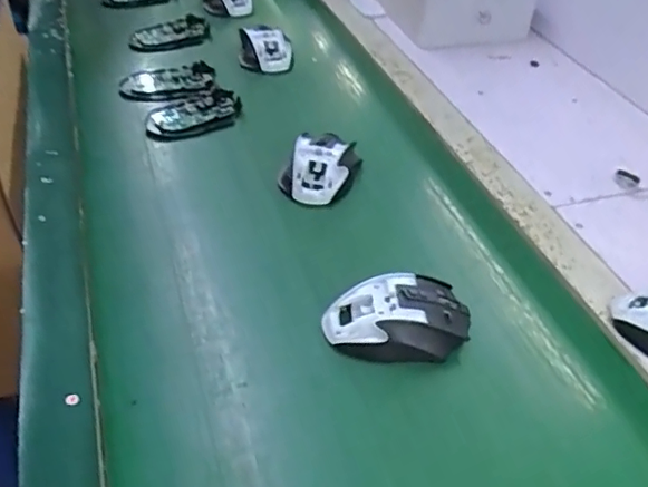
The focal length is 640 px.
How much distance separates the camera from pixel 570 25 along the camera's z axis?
1.00 metres

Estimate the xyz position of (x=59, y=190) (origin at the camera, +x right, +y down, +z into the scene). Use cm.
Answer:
(-26.2, -5.3, 64.4)

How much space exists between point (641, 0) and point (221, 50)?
65.5 cm

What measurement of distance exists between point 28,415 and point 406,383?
27.0 centimetres

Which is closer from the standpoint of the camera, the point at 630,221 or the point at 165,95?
the point at 630,221

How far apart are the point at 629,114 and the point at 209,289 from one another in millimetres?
617

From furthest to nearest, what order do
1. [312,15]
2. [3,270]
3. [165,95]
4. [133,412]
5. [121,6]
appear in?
[312,15], [121,6], [165,95], [3,270], [133,412]

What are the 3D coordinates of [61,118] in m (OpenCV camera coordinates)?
(-0.291, -0.139, 0.719)

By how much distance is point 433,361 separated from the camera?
1.622 ft

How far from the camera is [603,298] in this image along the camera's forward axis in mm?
550

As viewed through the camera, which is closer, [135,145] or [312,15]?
[135,145]

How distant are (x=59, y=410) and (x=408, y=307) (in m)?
0.26

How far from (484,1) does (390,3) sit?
156 mm

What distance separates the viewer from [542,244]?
60.9cm

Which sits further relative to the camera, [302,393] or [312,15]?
[312,15]

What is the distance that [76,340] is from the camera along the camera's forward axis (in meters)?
0.48

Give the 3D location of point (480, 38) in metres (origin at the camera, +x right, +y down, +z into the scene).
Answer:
(0.242, -0.318, 0.975)

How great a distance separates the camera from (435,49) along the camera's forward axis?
0.99 meters

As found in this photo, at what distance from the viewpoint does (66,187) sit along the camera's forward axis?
2.133 ft

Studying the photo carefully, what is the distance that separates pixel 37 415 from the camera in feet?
1.48

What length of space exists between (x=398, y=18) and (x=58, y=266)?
686mm

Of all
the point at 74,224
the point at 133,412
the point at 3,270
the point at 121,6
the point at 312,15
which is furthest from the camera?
the point at 312,15

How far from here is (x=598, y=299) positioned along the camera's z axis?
0.55 m
